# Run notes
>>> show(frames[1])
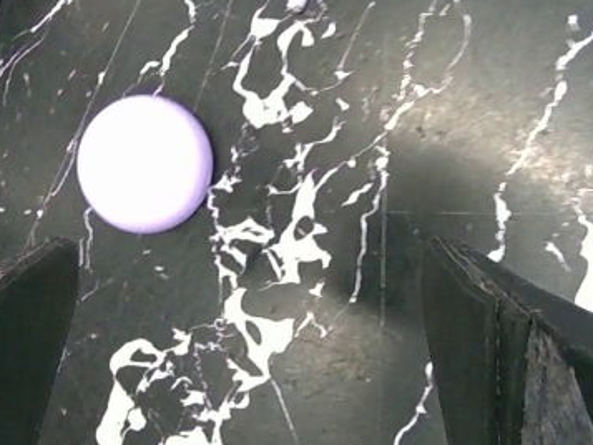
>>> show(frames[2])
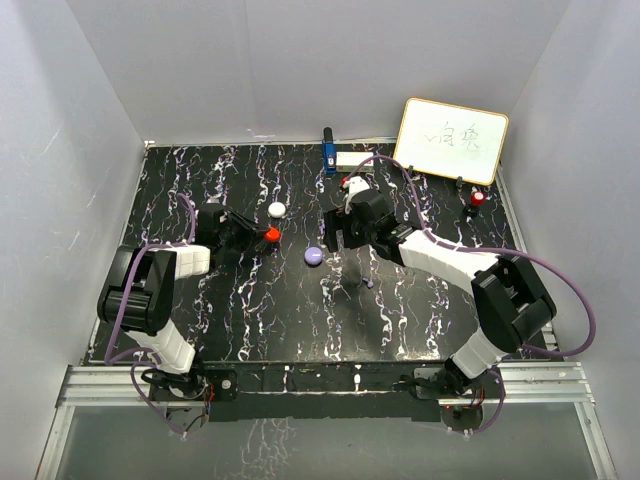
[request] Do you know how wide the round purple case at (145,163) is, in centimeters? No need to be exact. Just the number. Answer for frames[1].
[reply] 5
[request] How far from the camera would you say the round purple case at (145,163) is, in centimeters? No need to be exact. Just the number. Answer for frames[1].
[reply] 23
